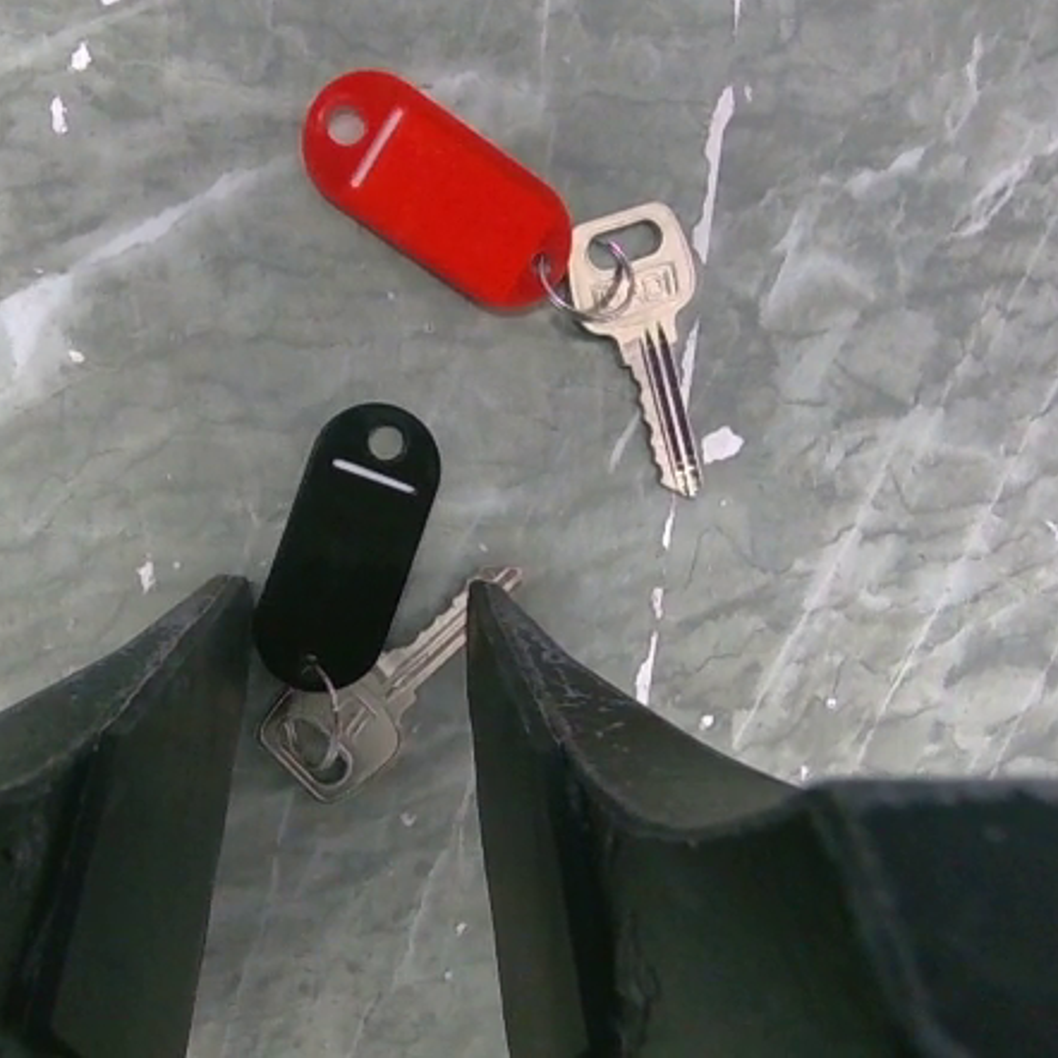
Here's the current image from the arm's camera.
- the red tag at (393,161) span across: 2.2 cm.
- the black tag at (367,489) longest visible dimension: 4.9 cm.
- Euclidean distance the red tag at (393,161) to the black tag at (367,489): 5.2 cm.
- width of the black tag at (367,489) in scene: 2.1 cm.
